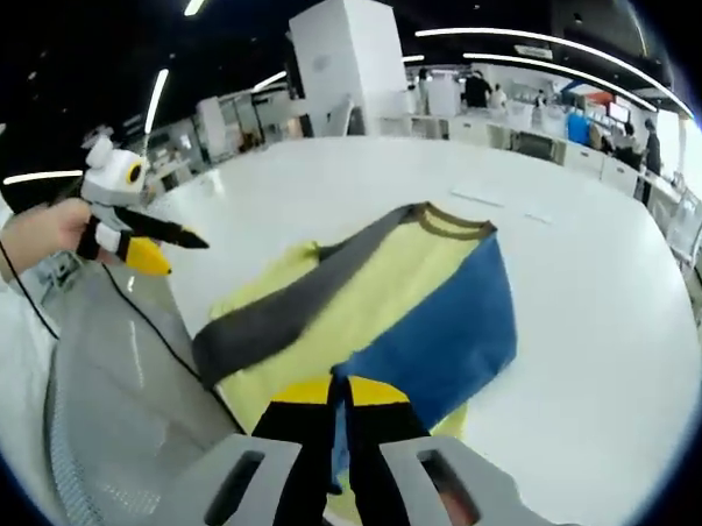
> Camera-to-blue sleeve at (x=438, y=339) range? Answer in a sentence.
It's roughly 233 mm from the lens.
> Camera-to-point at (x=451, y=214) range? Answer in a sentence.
It's roughly 420 mm from the lens.
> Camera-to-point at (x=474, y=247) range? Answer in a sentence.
It's roughly 349 mm from the lens.
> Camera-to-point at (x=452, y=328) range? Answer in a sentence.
It's roughly 238 mm from the lens.
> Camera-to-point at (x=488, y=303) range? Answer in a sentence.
It's roughly 248 mm from the lens.
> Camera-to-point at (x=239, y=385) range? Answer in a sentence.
It's roughly 221 mm from the lens.
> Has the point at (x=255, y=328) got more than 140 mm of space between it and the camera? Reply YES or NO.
YES
